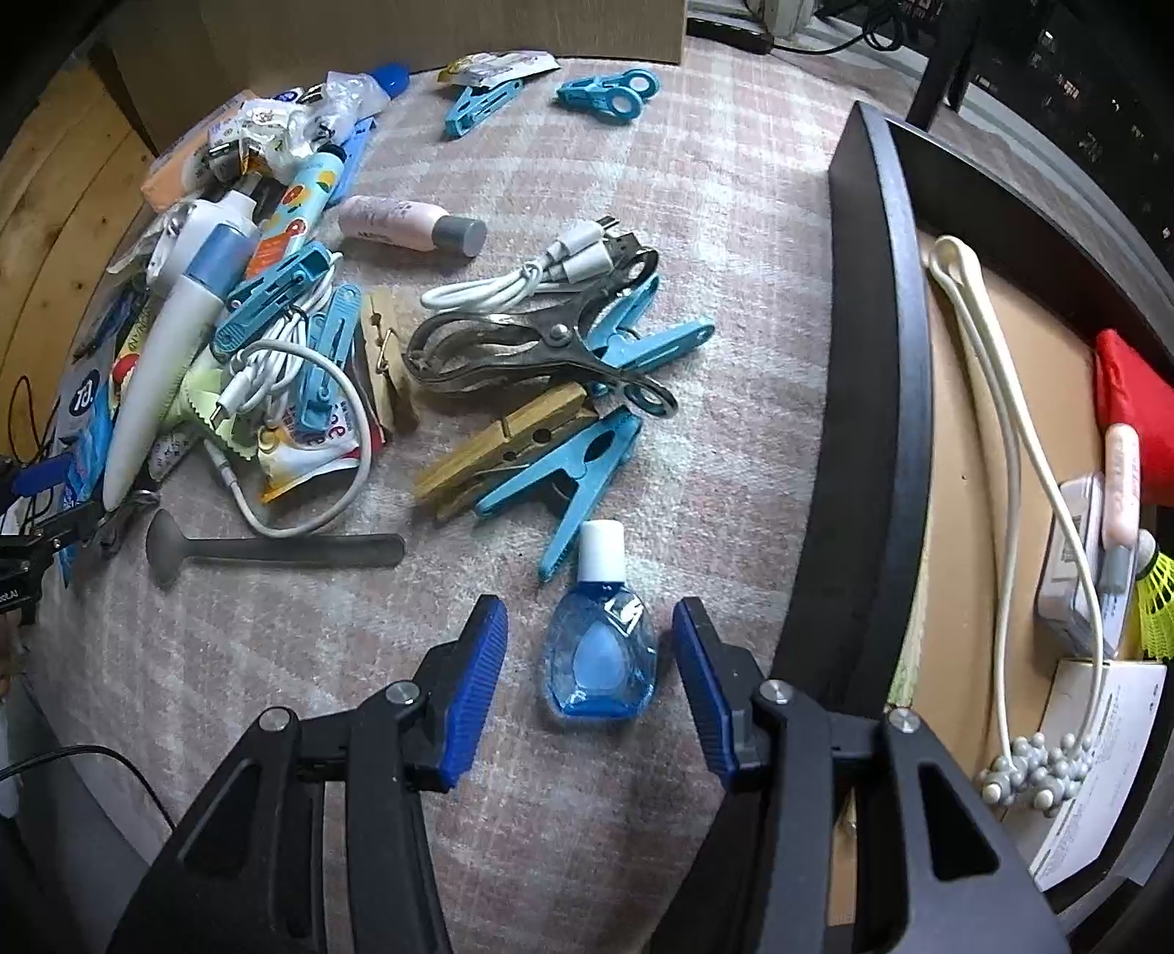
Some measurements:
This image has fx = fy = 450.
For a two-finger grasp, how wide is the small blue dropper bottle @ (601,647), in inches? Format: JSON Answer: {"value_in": 1.0}
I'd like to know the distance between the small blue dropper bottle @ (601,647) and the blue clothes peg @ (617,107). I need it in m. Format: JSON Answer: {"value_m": 0.223}
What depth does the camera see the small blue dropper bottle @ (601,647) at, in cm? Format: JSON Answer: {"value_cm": 11.3}
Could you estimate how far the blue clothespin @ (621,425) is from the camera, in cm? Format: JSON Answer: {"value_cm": 12.4}
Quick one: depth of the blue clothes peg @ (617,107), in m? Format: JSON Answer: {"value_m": 0.153}
